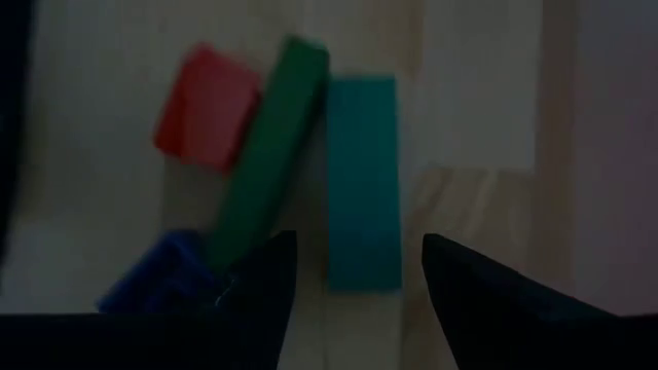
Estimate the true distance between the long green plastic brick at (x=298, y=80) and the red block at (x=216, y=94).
0.9 inches
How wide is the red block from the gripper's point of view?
0.9 inches
